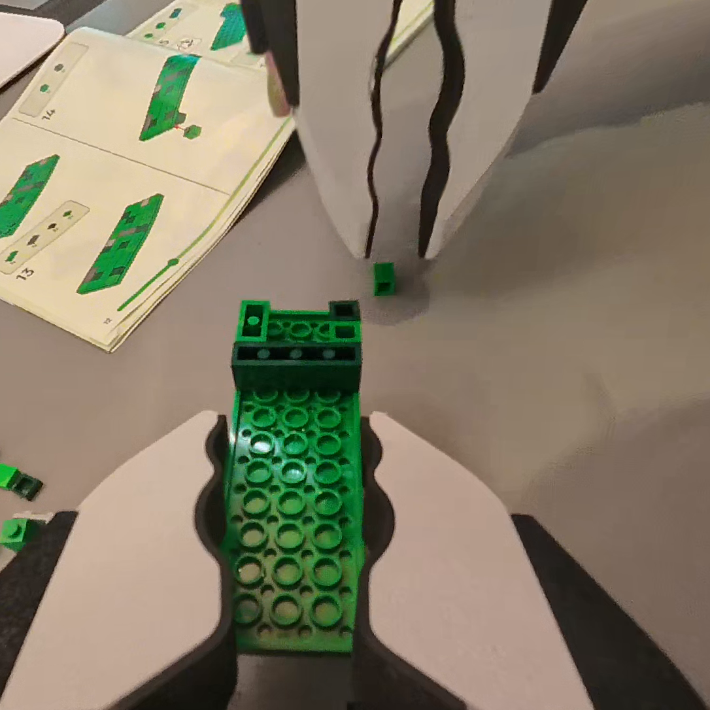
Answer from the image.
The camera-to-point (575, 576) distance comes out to 0.081 meters.
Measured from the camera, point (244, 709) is 0.125 meters away.
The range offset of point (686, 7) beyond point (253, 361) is 0.237 meters.
